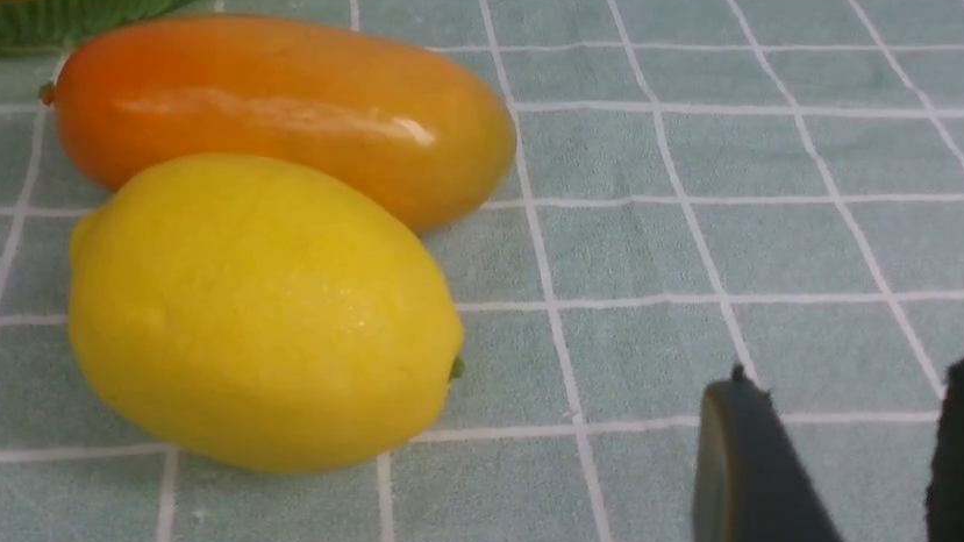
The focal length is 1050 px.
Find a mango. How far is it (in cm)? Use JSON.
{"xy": [284, 116], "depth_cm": 25.2}
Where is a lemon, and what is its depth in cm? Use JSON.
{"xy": [258, 312], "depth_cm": 20.2}
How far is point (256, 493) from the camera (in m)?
0.24
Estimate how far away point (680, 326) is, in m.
0.28
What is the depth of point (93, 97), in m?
0.26
